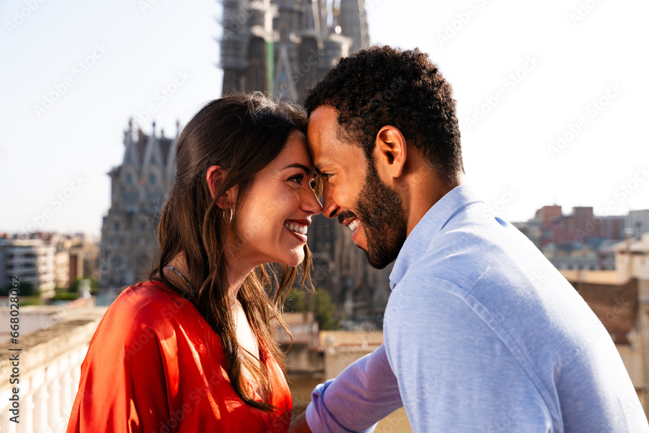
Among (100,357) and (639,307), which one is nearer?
(100,357)

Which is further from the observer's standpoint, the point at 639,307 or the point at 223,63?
the point at 223,63

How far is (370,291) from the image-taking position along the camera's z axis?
107ft

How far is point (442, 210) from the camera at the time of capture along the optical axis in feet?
3.64

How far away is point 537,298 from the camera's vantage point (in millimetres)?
847

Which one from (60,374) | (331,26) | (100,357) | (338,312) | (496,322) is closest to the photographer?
(496,322)

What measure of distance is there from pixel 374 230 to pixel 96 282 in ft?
172

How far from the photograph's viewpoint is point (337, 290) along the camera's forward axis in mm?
31844

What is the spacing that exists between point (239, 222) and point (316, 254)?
29.8 meters

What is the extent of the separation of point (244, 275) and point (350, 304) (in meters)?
30.1

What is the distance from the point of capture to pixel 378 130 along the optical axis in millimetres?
1264

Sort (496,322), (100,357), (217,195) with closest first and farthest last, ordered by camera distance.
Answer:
(496,322) → (100,357) → (217,195)

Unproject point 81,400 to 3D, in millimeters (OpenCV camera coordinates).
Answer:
(-668, 507, 1251)

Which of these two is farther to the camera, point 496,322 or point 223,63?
point 223,63

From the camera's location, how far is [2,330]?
5777mm

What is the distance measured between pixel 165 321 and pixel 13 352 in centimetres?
123

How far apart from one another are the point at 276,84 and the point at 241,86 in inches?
146

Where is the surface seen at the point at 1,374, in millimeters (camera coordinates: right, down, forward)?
(-1339, 654, 1888)

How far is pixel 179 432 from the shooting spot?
1334 mm

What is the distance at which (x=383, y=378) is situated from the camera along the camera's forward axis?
1583 mm

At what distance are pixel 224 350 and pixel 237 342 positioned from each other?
0.21 feet

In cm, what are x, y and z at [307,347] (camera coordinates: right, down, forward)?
(-29, 219, 760)

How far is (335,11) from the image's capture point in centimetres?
3862
